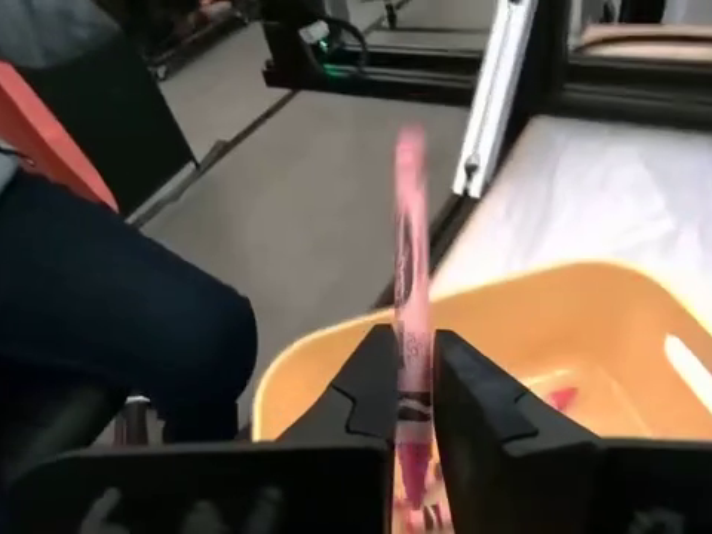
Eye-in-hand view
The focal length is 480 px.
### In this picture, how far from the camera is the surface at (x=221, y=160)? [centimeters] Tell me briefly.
The surface at (x=221, y=160) sits 183.8 centimetres from the camera.

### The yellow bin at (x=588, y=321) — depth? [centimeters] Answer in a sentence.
Relative to the camera, the yellow bin at (x=588, y=321) sits at a depth of 19.3 centimetres.

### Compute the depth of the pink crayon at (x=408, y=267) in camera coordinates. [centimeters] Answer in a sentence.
In camera coordinates, the pink crayon at (x=408, y=267) has a depth of 10.8 centimetres.

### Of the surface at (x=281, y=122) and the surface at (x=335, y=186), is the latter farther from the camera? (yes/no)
no

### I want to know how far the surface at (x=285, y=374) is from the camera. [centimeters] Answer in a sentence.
The distance from the camera to the surface at (x=285, y=374) is 17.1 centimetres.

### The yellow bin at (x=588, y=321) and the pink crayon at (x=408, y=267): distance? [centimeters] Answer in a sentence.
The direct distance between the yellow bin at (x=588, y=321) and the pink crayon at (x=408, y=267) works out to 12.0 centimetres.

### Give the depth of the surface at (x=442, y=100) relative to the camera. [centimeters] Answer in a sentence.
From where the picture was taken, the surface at (x=442, y=100) is about 41.3 centimetres away.

